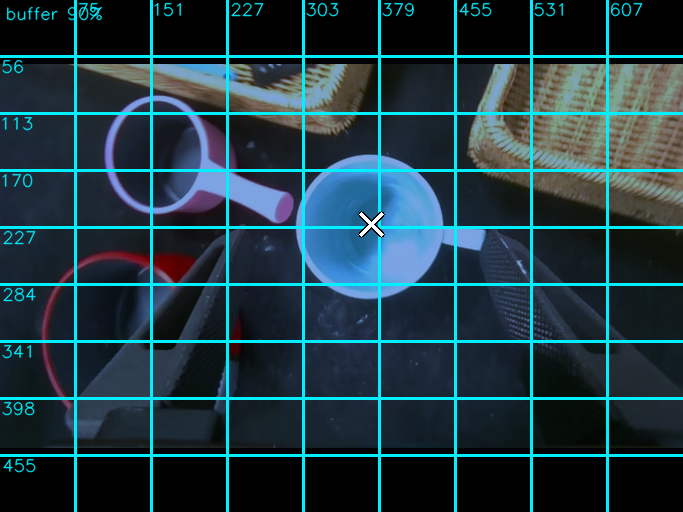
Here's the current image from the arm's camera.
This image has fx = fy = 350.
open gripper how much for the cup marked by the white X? ~79 mm
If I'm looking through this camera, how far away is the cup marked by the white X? ~279 mm
